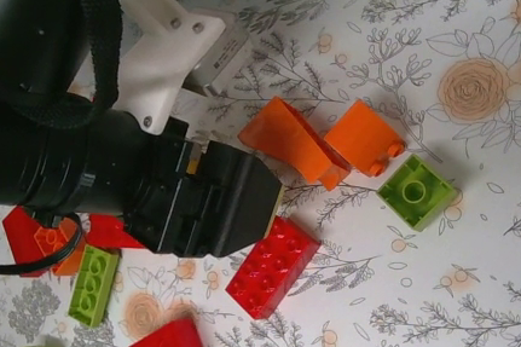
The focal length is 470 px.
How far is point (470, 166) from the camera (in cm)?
27.5
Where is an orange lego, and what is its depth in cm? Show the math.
Position in the image: (279, 131)
Edges: (257, 114), (332, 188)
Size in the image = √((332 − 257)² + (188 − 114)²) = 105 px
Actual size ≈ 6.9 cm
Depth = focal length × actual size / size in the image = 470 × 6.9 / 105 = 30.9 cm
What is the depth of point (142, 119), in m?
0.241
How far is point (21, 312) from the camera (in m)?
0.451
